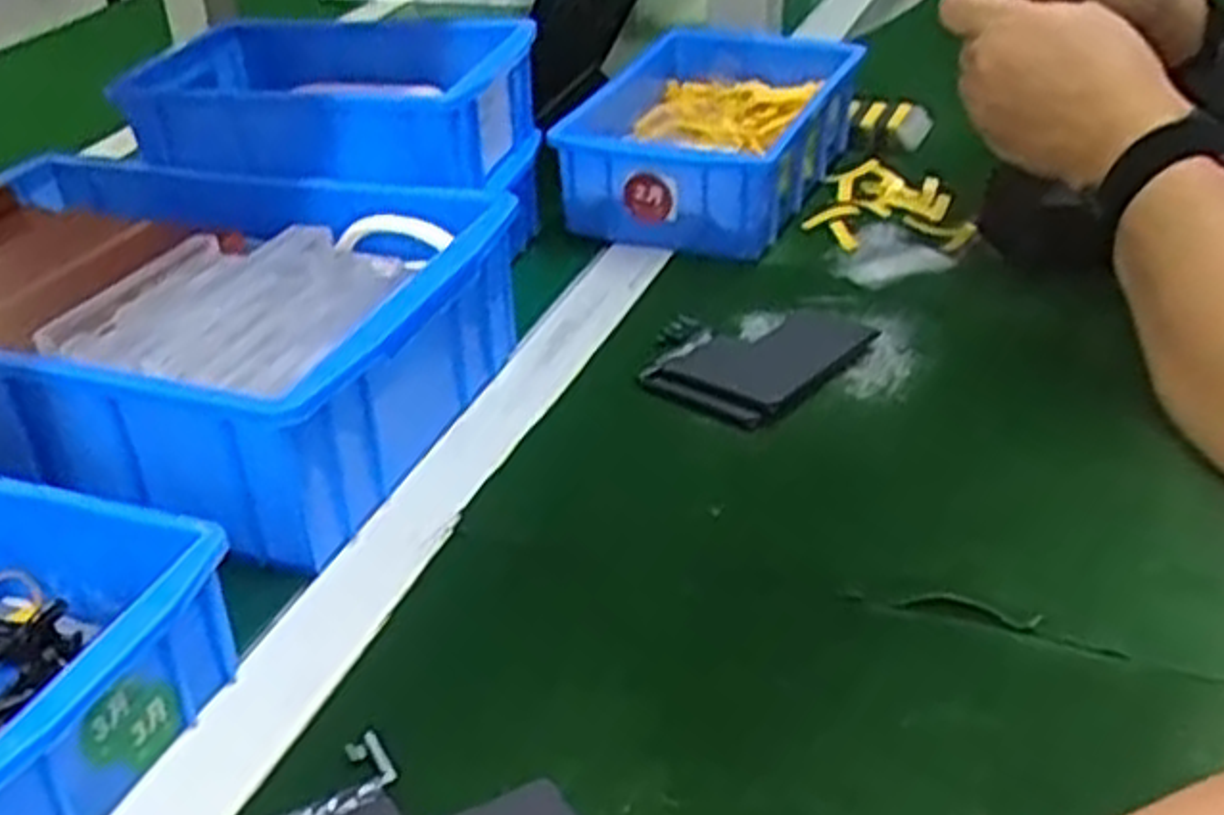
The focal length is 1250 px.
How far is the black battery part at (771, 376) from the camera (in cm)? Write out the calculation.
Edges: (655, 393), (877, 330)
Physical size ≈ 11.5 cm
Size in pixels = sqrt((877 - 655)^2 + (393 - 330)^2) = 231 px
Distance from the camera = focal length * physical size / size in pixels = 1250 * 11.5 / 231 = 62.2 cm
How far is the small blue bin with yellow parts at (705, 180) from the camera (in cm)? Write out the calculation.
Edges: (548, 144), (845, 144)
Physical size ≈ 18.3 cm
Size in pixels = 845 - 548 = 297 px
Distance from the camera = focal length * physical size / size in pixels = 1250 * 18.3 / 297 = 77.0 cm
